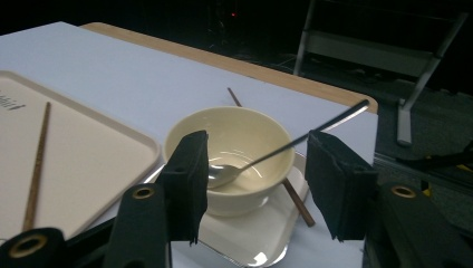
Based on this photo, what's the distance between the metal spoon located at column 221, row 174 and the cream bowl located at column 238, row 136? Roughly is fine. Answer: ~5 centimeters
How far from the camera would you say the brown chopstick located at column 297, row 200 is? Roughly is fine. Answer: ~23 centimeters
